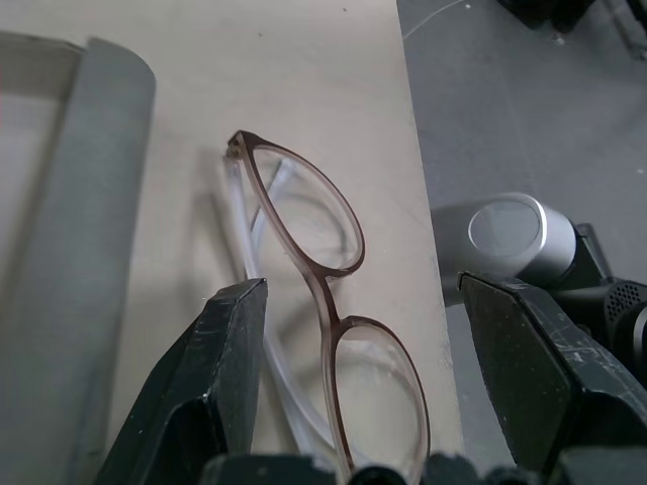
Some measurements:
pixel (565, 386) camera distance (inches) = 2.5
further back: pixel (74, 248) or pixel (352, 346) = pixel (352, 346)
pixel (163, 219) or pixel (205, 25) farther away = pixel (205, 25)
more distant: pixel (324, 429) or pixel (505, 248) = pixel (505, 248)
